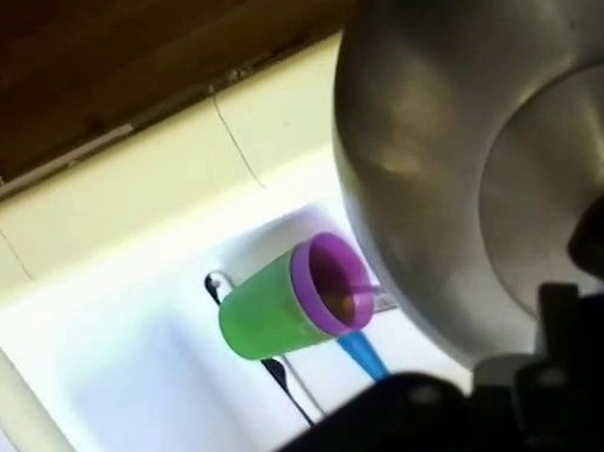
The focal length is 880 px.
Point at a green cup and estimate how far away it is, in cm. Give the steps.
Pixel: (301, 303)
Opposite edges: (279, 257), (308, 345)
Span in pixels = sqrt((308 - 279)^2 + (345 - 257)^2) = 93 px
True span ≈ 6.7 cm
Depth = focal length * true span / span in pixels = 880 * 6.7 / 93 = 63.4 cm
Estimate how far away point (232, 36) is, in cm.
137.1
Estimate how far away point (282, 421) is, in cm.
73.2
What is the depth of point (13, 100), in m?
1.471
